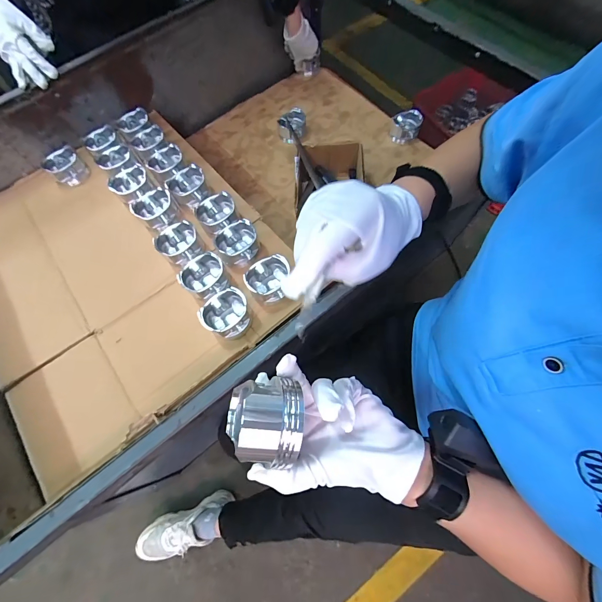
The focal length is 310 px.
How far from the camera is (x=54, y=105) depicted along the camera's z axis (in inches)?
25.24

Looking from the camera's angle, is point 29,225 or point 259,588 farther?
point 259,588

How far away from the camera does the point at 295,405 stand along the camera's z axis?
0.27 meters

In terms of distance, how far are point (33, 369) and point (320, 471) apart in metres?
0.52

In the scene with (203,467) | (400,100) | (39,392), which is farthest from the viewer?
(400,100)

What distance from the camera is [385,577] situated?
0.87m

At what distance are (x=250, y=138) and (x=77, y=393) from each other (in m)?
0.72

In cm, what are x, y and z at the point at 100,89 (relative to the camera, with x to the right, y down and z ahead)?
(-43.4, -45.8, 67.1)

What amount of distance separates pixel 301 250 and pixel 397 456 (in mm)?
192

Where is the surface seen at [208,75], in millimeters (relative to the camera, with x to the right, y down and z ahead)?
(-244, -598, 822)

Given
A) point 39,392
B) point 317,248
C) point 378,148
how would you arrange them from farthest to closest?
point 378,148 → point 39,392 → point 317,248

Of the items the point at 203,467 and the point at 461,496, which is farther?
the point at 203,467

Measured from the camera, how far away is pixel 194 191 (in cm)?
60.2

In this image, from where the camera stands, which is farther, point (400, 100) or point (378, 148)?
point (400, 100)

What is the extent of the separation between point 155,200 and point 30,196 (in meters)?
0.31

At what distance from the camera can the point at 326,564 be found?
87.1 centimetres

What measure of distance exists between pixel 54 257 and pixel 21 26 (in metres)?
0.44

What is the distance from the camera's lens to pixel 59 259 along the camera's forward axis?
61.1cm

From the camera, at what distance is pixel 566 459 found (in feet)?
0.69

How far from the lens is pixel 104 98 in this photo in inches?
26.96

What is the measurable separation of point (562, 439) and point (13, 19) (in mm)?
1017

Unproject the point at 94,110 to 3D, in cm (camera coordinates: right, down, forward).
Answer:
(-45.2, -41.7, 68.0)

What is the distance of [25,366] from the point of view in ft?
1.67
